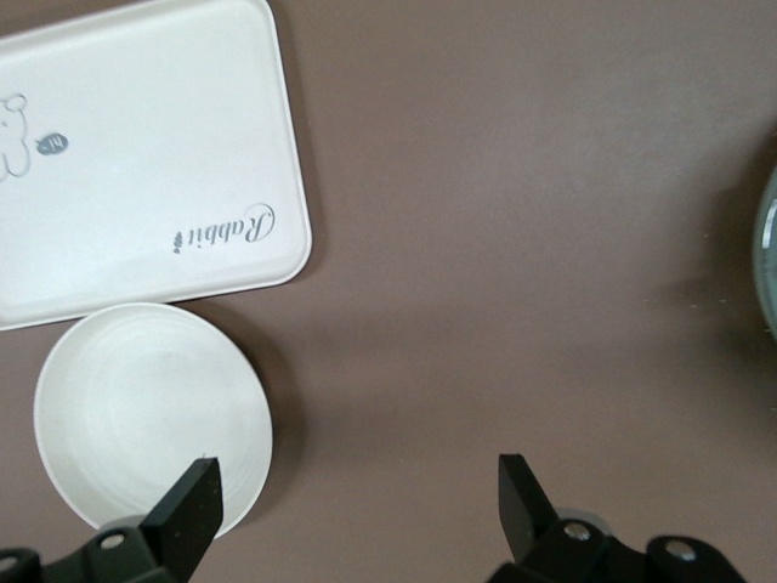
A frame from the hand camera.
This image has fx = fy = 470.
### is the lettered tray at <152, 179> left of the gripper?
Yes

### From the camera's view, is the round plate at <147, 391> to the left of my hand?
Yes

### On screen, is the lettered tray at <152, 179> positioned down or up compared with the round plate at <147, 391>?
Up

